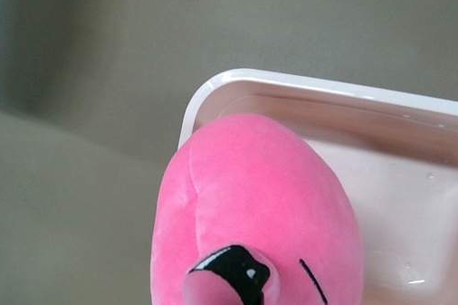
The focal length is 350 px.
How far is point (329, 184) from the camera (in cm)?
21.2
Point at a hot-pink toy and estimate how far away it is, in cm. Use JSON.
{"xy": [254, 216], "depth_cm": 18.3}
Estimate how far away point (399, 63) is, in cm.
43.1
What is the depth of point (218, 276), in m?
0.139
